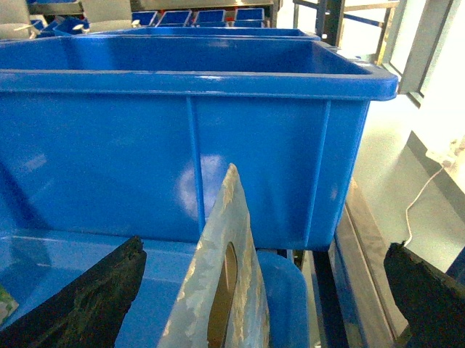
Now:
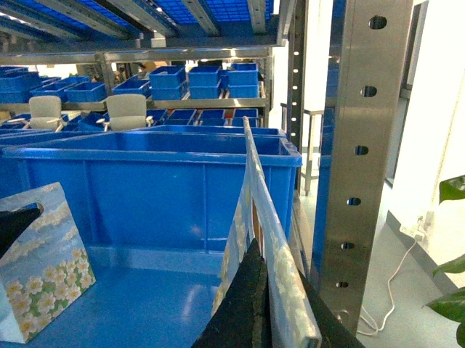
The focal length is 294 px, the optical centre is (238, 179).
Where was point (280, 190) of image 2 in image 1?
[341, 145]
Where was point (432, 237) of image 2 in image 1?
[462, 164]
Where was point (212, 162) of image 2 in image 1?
[207, 92]
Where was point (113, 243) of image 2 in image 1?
[54, 229]
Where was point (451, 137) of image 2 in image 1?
out of view
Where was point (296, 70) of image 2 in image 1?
out of view
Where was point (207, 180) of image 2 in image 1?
[198, 129]
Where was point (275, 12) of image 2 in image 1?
out of view
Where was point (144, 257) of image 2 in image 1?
[104, 253]
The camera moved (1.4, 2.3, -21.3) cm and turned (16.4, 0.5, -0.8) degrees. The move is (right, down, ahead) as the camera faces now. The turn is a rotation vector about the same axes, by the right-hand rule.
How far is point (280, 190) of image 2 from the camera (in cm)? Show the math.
Match in image 1: (341, 145)
Lens distortion: small
Without the rotation = (341, 145) rotated by (-16.4, -0.5, 0.8) degrees = (339, 231)
Shift in x = 339 - 280 = 59 px
Pixels from centre = 339 - 238 = 101 px
Depth = (focal length · move right - pixels from centre · move ahead) / shift = (294 · 1.4 - 101 · (-21.3)) / 59 = (411.6 - (-2151.3)) / 59 = 2562.9 / 59 = 43.4 cm
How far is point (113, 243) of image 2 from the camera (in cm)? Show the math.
Match in image 1: (54, 229)
Lens distortion: small
Without the rotation = (54, 229) rotated by (-16.4, -0.5, 0.8) degrees = (31, 320)
Shift in x = 31 - 113 = -82 px
Pixels from centre = 31 - 238 = -207 px
Depth = (focal length · move right - pixels from centre · move ahead) / shift = (294 · 1.4 - (-207) · (-21.3)) / (-82) = (411.6 - 4409.1) / (-82) = -3997.5 / (-82) = 48.8 cm
